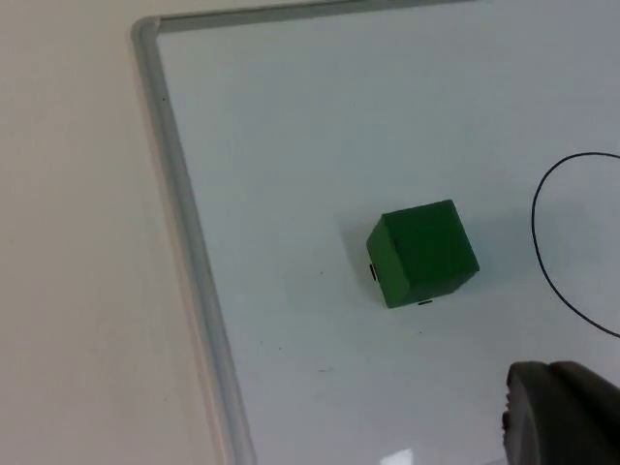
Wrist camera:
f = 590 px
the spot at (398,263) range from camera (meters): 0.362
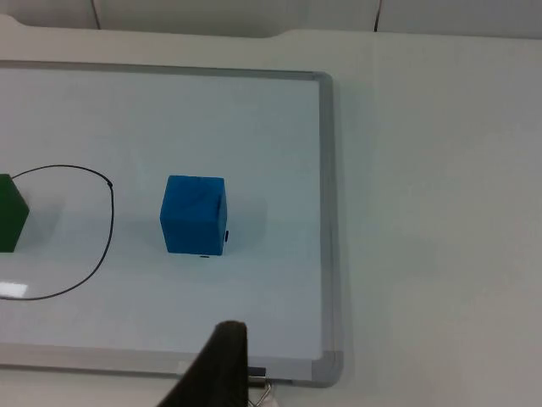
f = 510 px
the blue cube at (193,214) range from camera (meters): 0.427
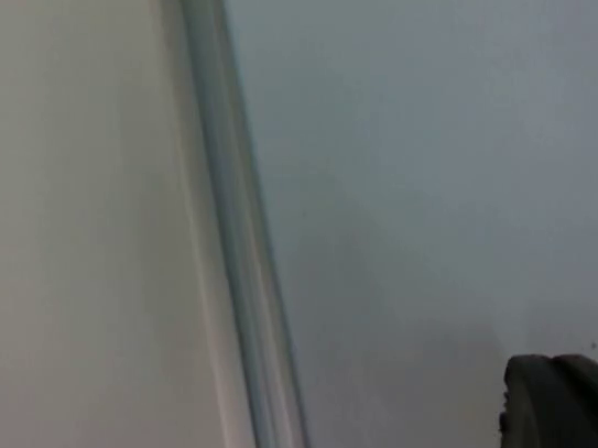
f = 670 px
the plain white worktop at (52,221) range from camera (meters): 0.174
